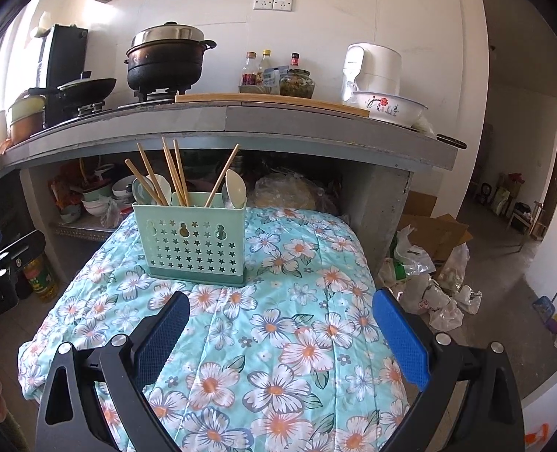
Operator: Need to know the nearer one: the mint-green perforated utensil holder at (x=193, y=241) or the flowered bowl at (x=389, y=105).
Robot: That would be the mint-green perforated utensil holder.
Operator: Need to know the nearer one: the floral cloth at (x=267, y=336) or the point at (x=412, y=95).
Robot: That would be the floral cloth at (x=267, y=336).
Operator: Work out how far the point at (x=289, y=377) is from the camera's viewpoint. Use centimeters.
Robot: Maybe 23.6 centimeters.
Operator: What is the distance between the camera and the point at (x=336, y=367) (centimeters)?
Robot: 24.3 centimeters, roughly.
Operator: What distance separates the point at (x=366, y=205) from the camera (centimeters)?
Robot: It's about 60.6 centimeters away.
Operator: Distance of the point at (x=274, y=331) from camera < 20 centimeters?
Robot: no
